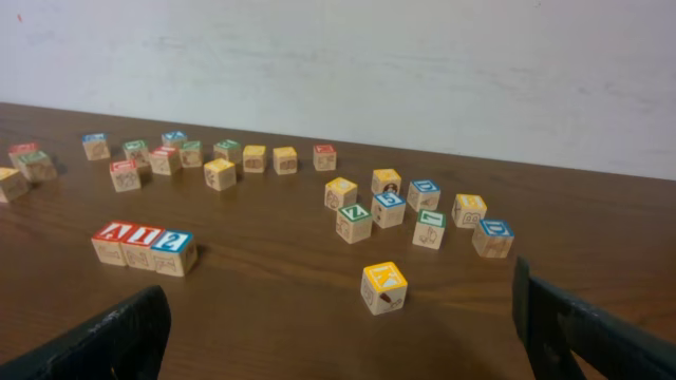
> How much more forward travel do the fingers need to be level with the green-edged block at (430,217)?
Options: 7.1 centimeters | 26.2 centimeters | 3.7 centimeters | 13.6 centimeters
26.2 centimeters
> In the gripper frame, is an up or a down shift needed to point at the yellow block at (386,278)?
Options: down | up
down
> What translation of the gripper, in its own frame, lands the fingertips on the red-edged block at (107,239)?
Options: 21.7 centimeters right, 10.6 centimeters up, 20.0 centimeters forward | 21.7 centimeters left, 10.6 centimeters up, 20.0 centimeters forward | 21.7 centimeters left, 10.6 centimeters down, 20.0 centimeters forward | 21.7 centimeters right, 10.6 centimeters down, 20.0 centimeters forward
21.7 centimeters left, 10.6 centimeters down, 20.0 centimeters forward
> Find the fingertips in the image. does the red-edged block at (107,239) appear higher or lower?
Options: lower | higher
higher
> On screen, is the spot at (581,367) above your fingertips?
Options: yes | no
no
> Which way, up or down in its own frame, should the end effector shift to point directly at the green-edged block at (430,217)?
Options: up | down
down
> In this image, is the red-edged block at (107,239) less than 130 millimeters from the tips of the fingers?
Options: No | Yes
No
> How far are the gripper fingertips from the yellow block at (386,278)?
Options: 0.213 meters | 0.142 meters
0.213 meters
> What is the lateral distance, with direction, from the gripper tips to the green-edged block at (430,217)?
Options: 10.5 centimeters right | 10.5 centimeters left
10.5 centimeters right
